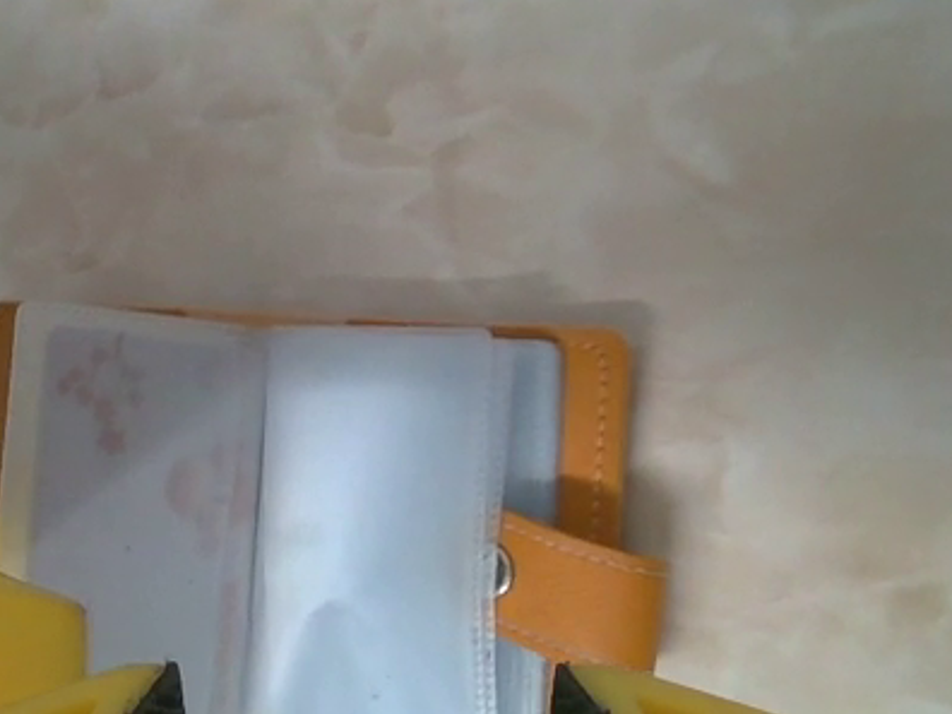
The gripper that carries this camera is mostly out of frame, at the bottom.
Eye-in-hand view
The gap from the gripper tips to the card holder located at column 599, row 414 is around 9cm.
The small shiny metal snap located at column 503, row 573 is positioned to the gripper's right.
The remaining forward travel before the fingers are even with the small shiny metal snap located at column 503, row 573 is 6cm.
